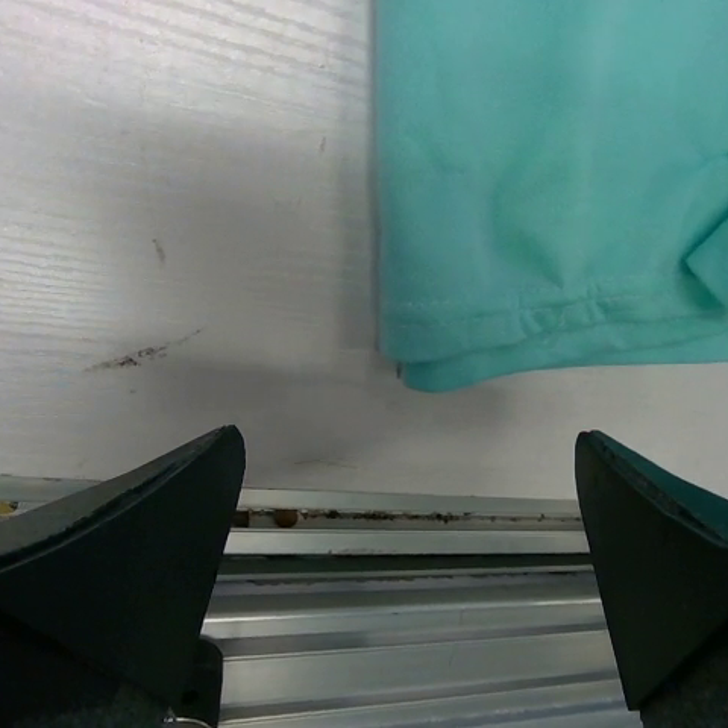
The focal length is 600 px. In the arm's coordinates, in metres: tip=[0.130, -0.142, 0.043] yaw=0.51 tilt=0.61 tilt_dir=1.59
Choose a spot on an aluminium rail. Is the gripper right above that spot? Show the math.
Aluminium rail: pixel (449, 639)
Going straight down, the gripper lands at: (382, 393)
Gap right in the picture ≈ 0.024 m
Gap up in the picture ≈ -0.104 m
Picture right, in the arm's axes = (cos(yaw), sin(yaw)) = (cos(0.51), sin(0.51)) = (0.873, 0.488)
Picture up, in the arm's axes = (-sin(yaw), cos(yaw)) = (-0.488, 0.873)
Move = gap right × picture right + gap up × picture up = 0.024 × (0.873, 0.488) + (-0.104) × (-0.488, 0.873) = (0.072, -0.079) m
Goal = tip + move = (0.130, -0.142) + (0.072, -0.079) = (0.202, -0.221) m
Length of the move = √(0.072² + (-0.079)²) = 0.107 m
Lined up (within 0.02 m)? 0.107 ≥ 0.02, so no
